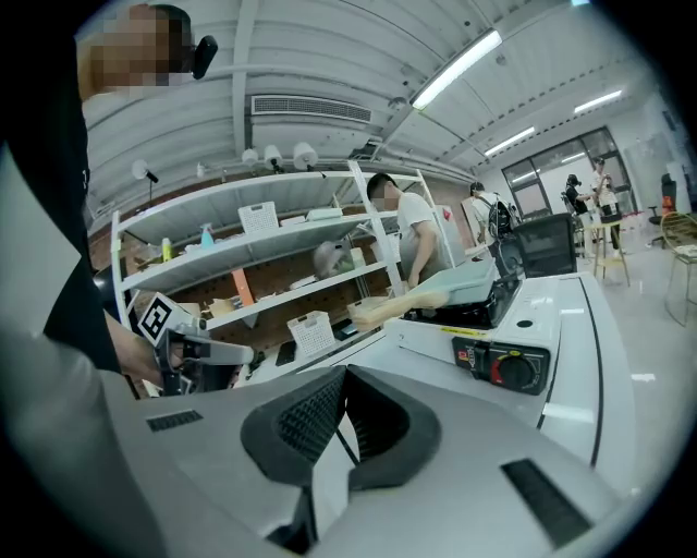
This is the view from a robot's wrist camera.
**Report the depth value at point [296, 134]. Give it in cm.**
The depth is 128.1 cm.

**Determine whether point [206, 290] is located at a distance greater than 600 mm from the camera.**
yep

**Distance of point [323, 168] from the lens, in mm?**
It's roughly 1840 mm from the lens.

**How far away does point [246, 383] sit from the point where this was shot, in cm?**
Close to 75.8 cm.

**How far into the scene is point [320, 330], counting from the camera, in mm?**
996 mm or so.

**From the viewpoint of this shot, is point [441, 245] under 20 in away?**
nope

